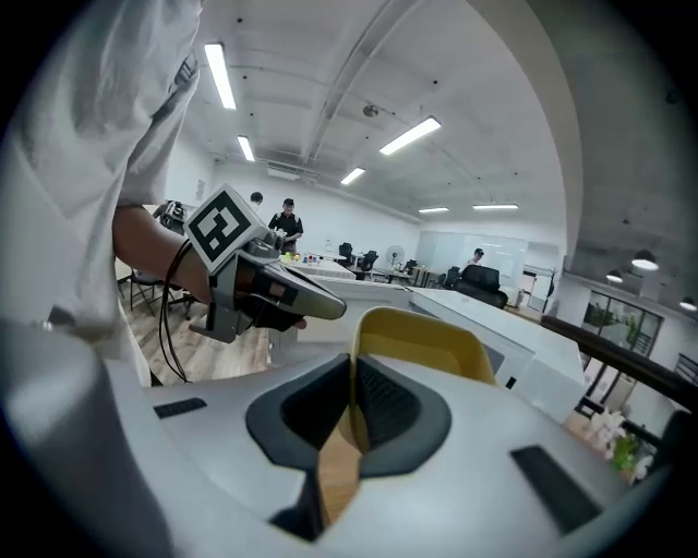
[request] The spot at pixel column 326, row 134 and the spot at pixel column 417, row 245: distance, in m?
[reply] Somewhere around 5.54 meters.
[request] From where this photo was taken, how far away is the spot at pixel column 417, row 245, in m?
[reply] Maybe 6.95 meters.
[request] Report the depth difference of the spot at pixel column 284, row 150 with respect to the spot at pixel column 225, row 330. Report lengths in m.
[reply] Estimated 3.72 meters.
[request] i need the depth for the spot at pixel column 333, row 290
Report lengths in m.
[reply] Roughly 0.38 meters.
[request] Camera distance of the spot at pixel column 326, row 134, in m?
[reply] Somewhere near 3.00 meters.
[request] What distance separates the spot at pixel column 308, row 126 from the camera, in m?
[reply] 2.72 meters from the camera.
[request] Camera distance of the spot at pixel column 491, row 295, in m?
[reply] The depth is 1.13 meters.
